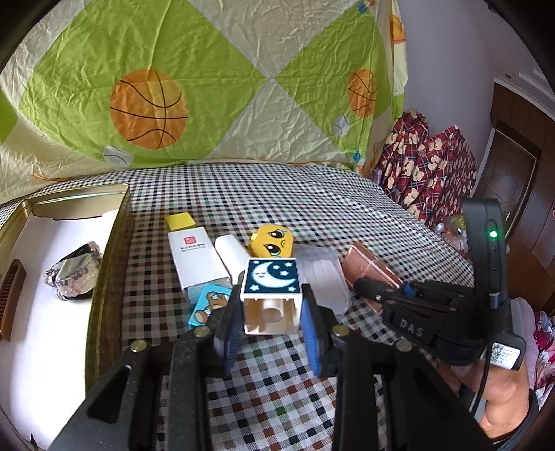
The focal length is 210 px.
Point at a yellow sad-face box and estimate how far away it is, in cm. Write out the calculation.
Location: (272, 240)
Edge pixels: (250, 241), (293, 241)
Size in pixels = 293 − 250 = 43 px
Actual size ≈ 4.3 cm
Distance = focal length × actual size ÷ size in pixels = 210 × 4.3 ÷ 43 = 21.0 cm
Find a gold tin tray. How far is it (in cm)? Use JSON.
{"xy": [91, 201], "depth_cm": 19.9}
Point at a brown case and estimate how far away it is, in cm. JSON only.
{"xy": [359, 263], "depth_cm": 20.4}
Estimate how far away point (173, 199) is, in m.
0.295
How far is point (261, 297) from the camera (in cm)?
10.3
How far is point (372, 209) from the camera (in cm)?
40.4
